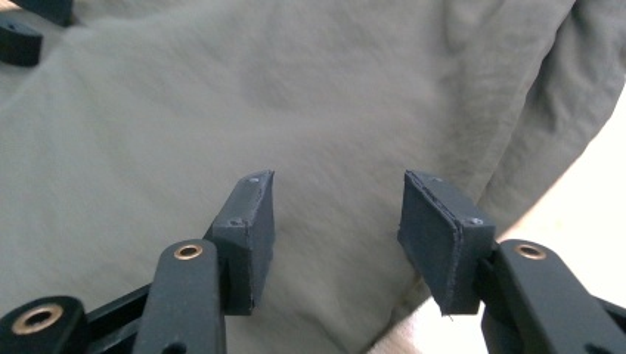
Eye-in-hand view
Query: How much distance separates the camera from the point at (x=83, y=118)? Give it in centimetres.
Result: 17.0 centimetres
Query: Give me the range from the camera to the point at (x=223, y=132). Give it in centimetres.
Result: 16.1 centimetres
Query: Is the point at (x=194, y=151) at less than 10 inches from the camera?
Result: Yes
